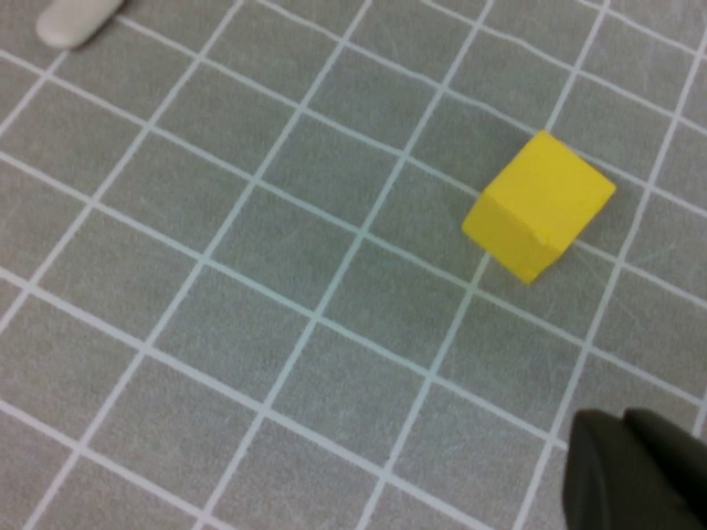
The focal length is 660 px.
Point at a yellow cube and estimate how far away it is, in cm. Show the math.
Location: (537, 205)
Edges: (493, 257), (578, 156)
Size in the image = √((578 - 493)² + (257 - 156)²) = 132 px
True size ≈ 4.8 cm
Distance = focal length × true size / size in the image = 660 × 4.8 / 132 = 24.0 cm
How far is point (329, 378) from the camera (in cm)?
24.3
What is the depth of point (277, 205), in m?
0.265
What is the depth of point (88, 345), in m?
0.239
